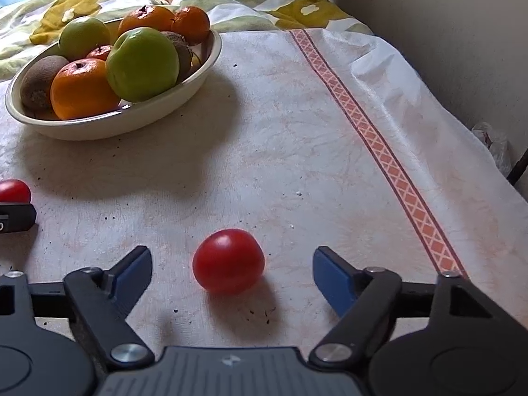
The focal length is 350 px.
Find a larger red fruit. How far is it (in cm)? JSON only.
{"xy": [228, 261], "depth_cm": 15.1}
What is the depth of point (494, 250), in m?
0.14
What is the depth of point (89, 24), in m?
0.30
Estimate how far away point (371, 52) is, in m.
0.30
